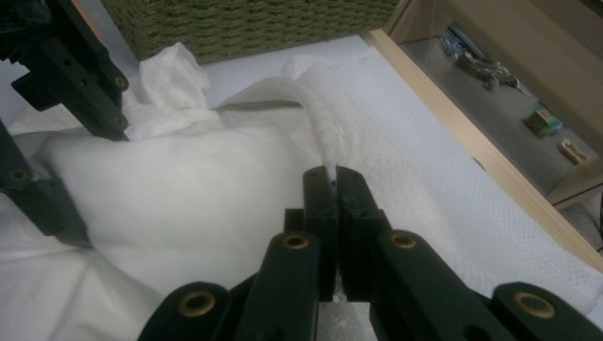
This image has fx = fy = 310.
Where in the image do you see the basket, and how far from the camera (in inches)? (Use "None" if it's out of view.)
(x=249, y=24), 13.1 in

What distance is there between point (x=380, y=101) and point (x=66, y=280) (inches)? Just the number.
14.0

